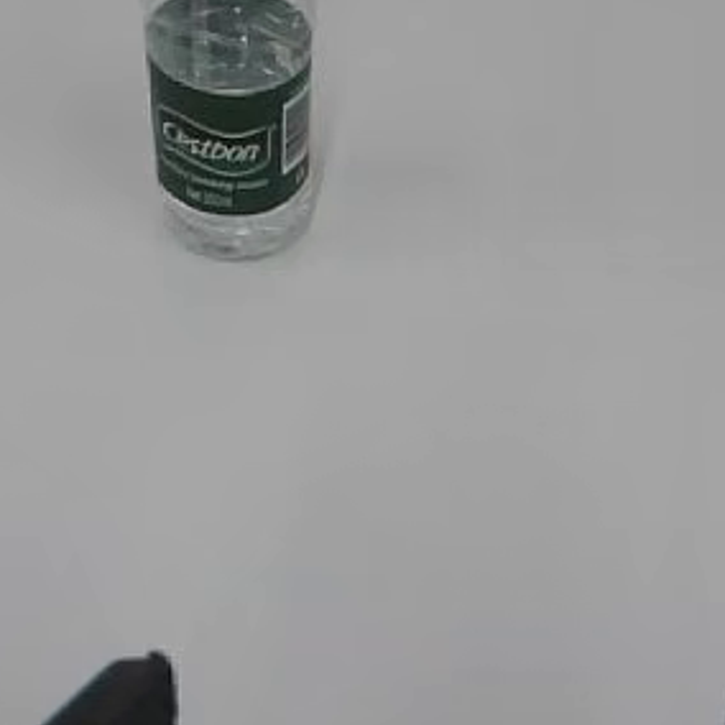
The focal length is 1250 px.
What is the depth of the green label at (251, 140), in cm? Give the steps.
True span ≈ 5.3 cm
Opposite edges: (157, 138), (307, 142)
Span in the image = √((307 − 157)² + (142 − 138)²) = 150 px
Depth = focal length × true span ÷ span in the image = 1250 × 5.3 ÷ 150 = 44.2 cm
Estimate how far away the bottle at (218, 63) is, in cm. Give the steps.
True span ≈ 5.3 cm
Opposite edges: (149, 63), (310, 63)
Span in the image = 310 − 149 = 161 px
Depth = focal length × true span ÷ span in the image = 1250 × 5.3 ÷ 161 = 41.1 cm
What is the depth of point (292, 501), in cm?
41.1
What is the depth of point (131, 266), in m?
0.466
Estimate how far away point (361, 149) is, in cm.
52.4
